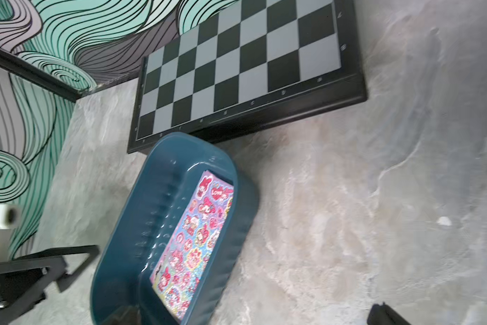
Say whether the top sheet at (x=193, y=243) is less than 19 cm from the pincer tips. (yes/no)
No

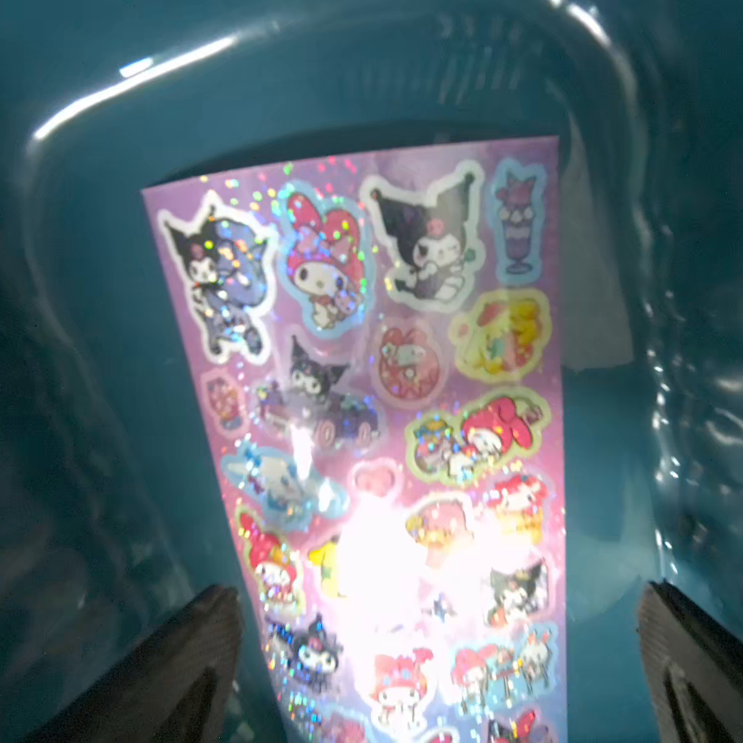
Say whether the sticker sheet at (x=372, y=321) is less than 9 cm from the pincer tips. (yes/no)
Yes

